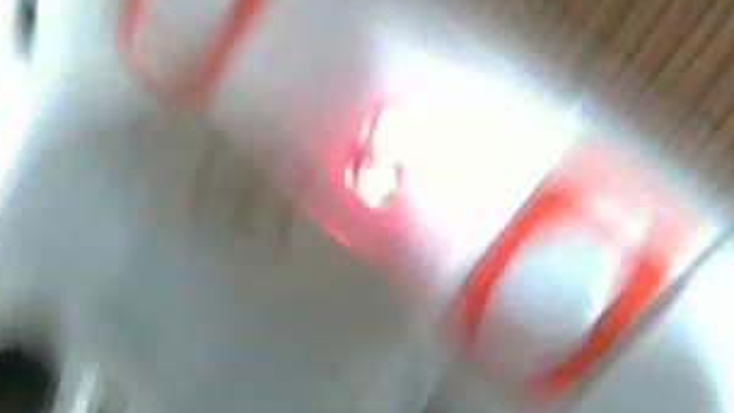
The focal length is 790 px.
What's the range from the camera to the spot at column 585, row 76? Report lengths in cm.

9.8

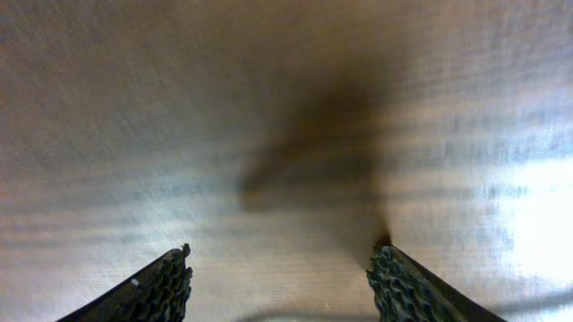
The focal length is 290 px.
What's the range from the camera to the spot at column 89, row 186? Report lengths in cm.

12.2

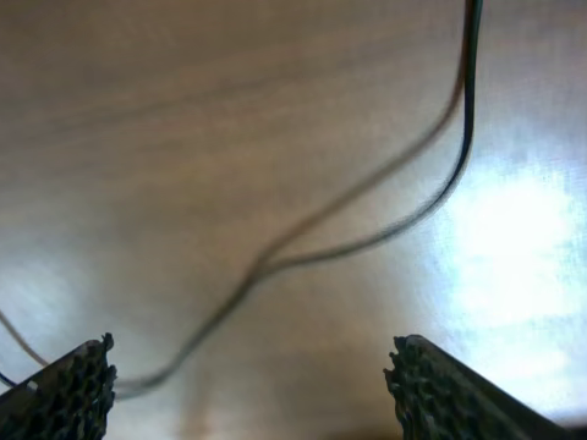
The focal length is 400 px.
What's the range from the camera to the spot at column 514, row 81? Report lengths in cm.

21.7

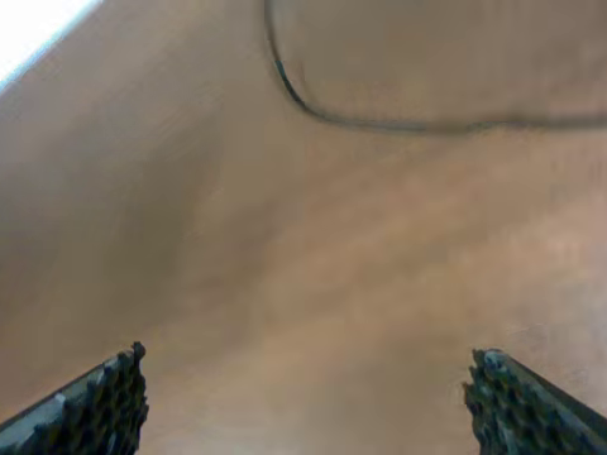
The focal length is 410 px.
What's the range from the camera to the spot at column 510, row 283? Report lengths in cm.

26.0

